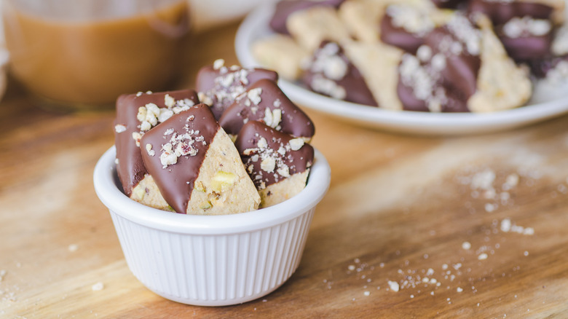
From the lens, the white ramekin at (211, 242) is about 0.27 m away.
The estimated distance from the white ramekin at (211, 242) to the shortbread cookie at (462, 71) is 0.17 m.
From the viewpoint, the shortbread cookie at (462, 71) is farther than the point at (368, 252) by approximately 0.06 m.
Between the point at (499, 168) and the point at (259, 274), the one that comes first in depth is the point at (259, 274).
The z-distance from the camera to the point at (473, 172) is 0.38 m.
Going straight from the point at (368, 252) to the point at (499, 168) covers 0.09 m.
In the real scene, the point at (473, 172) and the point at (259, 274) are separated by 0.14 m, point to point.
